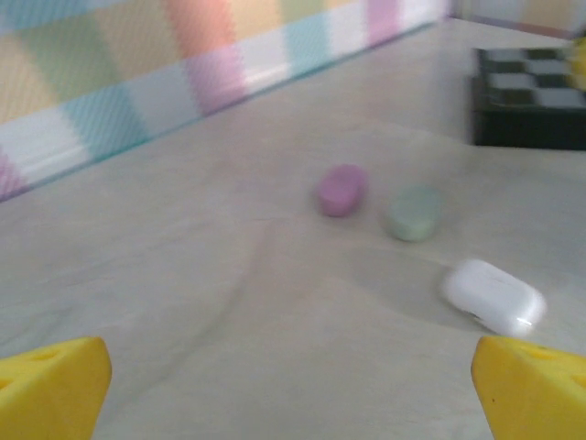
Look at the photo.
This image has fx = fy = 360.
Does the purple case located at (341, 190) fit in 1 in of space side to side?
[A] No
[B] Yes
A
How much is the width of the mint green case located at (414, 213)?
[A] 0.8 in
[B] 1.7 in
B
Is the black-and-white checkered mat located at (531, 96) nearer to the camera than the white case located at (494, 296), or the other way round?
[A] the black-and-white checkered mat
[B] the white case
B
